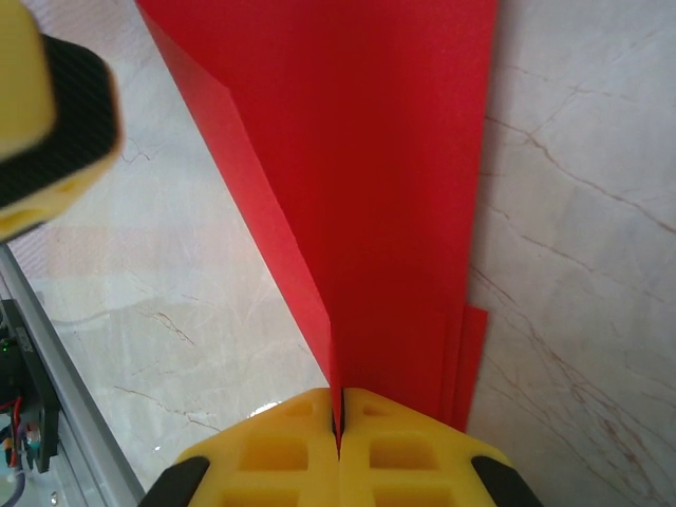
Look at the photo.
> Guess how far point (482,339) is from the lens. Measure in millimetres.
77 mm
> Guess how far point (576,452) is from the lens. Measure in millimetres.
67 mm
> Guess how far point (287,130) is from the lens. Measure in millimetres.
98 mm
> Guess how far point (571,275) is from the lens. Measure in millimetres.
66 mm
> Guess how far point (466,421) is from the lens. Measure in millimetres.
80 mm
